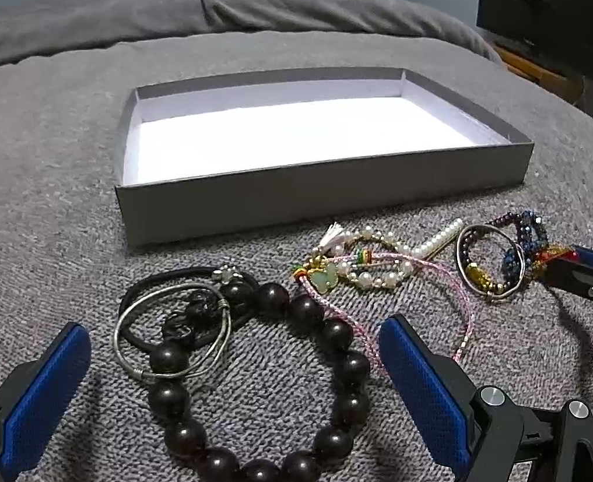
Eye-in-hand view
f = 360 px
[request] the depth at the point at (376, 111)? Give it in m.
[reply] Roughly 0.338 m.
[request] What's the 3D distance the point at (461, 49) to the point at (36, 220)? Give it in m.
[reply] ~0.920 m
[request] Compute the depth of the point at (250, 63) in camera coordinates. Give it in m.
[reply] Depth: 0.465 m.
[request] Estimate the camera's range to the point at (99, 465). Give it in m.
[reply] 0.095 m, roughly.
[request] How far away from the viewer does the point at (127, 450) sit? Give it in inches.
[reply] Roughly 4.0 in from the viewpoint.
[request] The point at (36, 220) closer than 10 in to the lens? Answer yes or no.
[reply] yes
